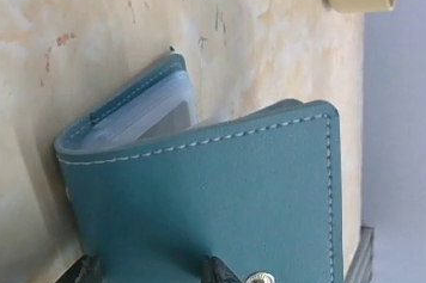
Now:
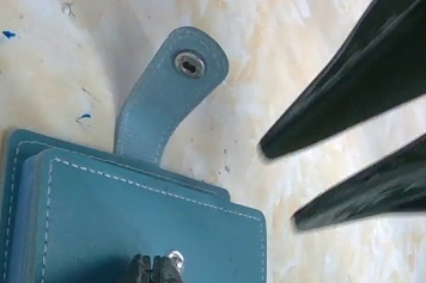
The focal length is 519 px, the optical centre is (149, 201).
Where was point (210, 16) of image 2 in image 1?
[264, 74]
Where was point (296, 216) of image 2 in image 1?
moved
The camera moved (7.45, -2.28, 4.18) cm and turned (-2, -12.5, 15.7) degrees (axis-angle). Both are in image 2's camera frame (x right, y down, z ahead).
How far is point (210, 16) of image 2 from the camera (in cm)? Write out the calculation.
Same point in image 1: (264, 74)
Lens distortion: small
With the camera's turn undone = (264, 74) rotated by (2, 12.5, -15.7) degrees = (345, 0)
Parallax in x = 345 − 210 = 135 px
Pixels from centre = 345 − 149 = 196 px
Depth = (focal length × move right − pixels from centre × move ahead) ÷ parallax = (519 × 7.45 − 196 × 4.18) ÷ 135 = (3866.55 − 819.28) ÷ 135 = 3047.27 ÷ 135 = 22.6 cm
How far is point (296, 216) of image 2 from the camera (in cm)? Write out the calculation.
Same point in image 1: it moved, so can't triangulate
Depth ≈ 16.4 cm
